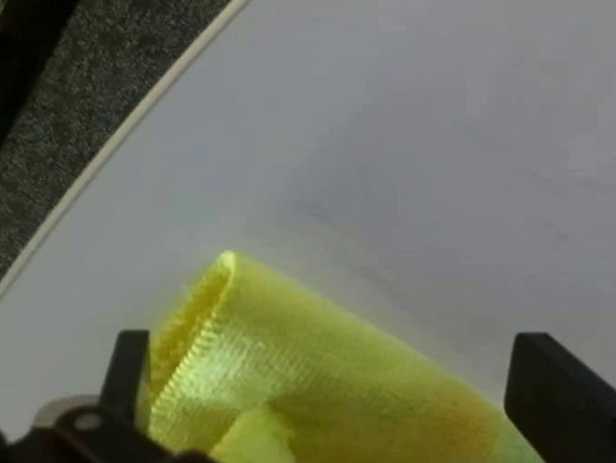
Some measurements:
1. I'd like the distance from the camera to the spot at pixel (212, 362).
~0.160 m
2. camera to the spot at pixel (338, 161) distance pls
~0.167 m
3. Give me the depth of the spot at pixel (469, 351).
~0.183 m
